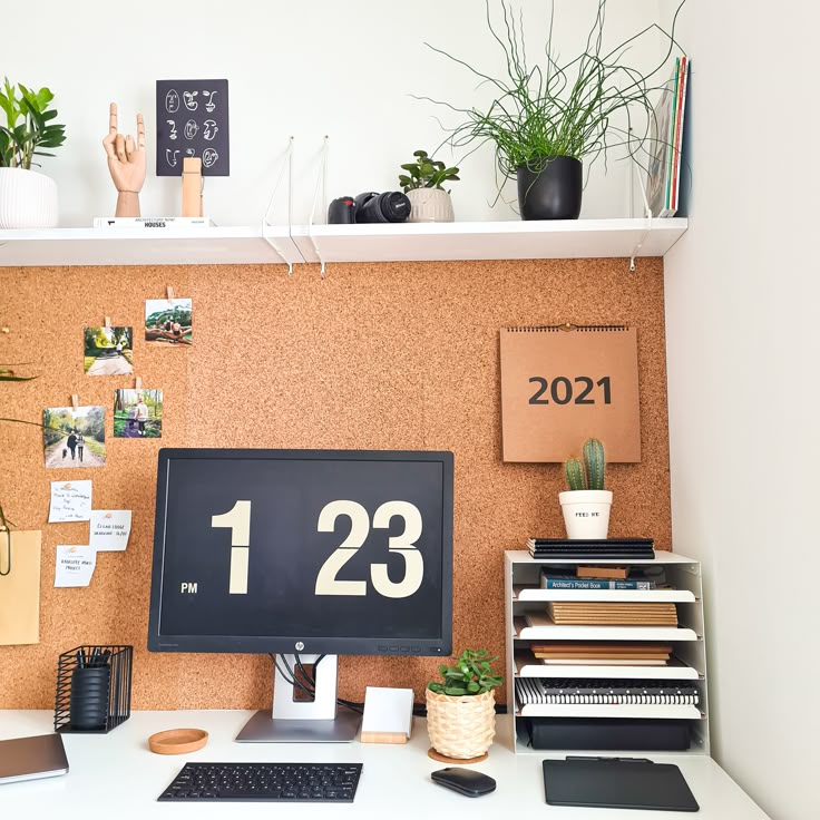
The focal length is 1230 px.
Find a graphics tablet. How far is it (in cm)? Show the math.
Position in the image: (616, 784)
Opposite edges: (544, 778), (691, 792)
Size in pixels = √((691 − 544)² + (792 − 778)²) = 148 px
True size ≈ 23.3 cm
Depth = focal length × true size / size in pixels = 1230 × 23.3 / 148 = 193.6 cm
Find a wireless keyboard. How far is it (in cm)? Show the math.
Position in the image: (266, 781)
Opposite edges: (168, 786), (358, 781)
Size in pixels = √((358 − 168)² + (786 − 781)²) = 190 px
True size ≈ 30.0 cm
Depth = focal length × true size / size in pixels = 1230 × 30.0 / 190 = 194.2 cm
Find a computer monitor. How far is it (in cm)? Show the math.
Position in the image: (302, 563)
Opposite edges: (153, 565), (451, 563)
Size in pixels = √((451 − 153)² + (565 − 563)²) = 298 px
True size ≈ 54.7 cm
Depth = focal length × true size / size in pixels = 1230 × 54.7 / 298 = 225.8 cm
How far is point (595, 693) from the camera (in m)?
2.085
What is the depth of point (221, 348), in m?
2.458
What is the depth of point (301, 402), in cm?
243.6
